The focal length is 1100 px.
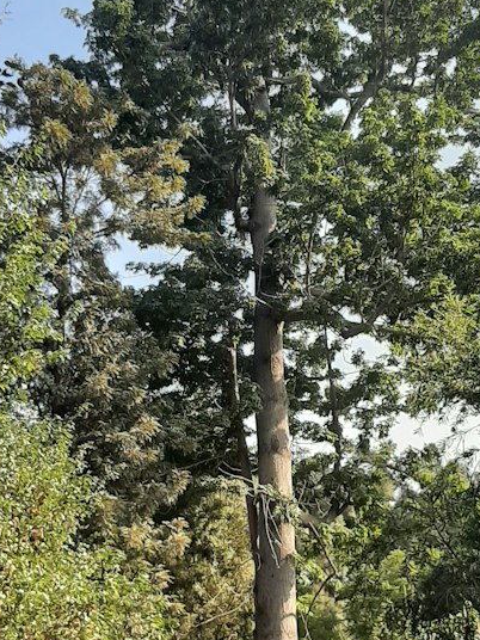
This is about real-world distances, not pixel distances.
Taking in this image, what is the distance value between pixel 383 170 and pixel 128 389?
6.09m

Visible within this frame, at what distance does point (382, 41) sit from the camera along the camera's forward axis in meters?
22.9

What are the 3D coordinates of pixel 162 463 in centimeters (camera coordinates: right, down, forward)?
(-140, 261, 1976)

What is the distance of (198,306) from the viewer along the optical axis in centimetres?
1999

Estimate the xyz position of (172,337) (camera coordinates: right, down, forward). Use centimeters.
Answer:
(-130, 35, 2119)

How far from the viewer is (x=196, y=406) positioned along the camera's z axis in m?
22.2

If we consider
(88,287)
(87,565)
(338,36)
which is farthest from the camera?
(338,36)

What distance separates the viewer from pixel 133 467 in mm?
18496

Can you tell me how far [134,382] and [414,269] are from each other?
5.64 m

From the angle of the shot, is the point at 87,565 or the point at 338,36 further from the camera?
the point at 338,36

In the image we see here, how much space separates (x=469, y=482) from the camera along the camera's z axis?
17.0 meters

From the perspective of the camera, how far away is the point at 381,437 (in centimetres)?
2218

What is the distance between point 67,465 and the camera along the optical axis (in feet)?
40.2

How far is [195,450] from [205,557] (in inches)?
184

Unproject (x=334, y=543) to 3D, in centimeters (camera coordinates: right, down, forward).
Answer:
(194, 459, 2221)

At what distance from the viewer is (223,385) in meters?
22.4

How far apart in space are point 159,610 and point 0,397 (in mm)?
6681

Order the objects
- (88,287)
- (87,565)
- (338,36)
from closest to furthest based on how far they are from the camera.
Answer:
(87,565) → (88,287) → (338,36)

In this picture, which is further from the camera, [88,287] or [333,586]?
[333,586]

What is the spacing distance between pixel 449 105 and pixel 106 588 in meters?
12.9

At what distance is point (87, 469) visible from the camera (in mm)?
18318

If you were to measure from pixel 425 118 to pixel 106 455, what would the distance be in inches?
330

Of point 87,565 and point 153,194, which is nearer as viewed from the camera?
point 87,565
